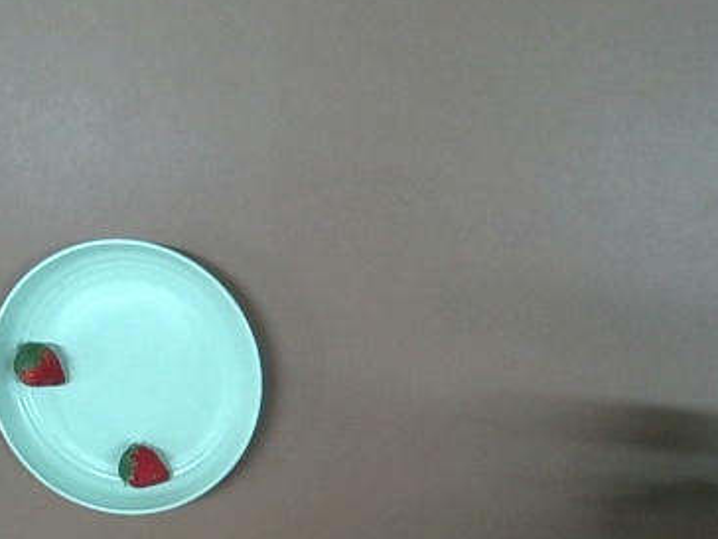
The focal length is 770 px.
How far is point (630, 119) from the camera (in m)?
0.49
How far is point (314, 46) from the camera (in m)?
0.50
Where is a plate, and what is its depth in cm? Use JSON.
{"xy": [152, 338], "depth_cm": 55.2}
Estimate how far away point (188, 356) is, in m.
0.55
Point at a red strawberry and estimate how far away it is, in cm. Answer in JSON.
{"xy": [38, 366], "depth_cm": 53.9}
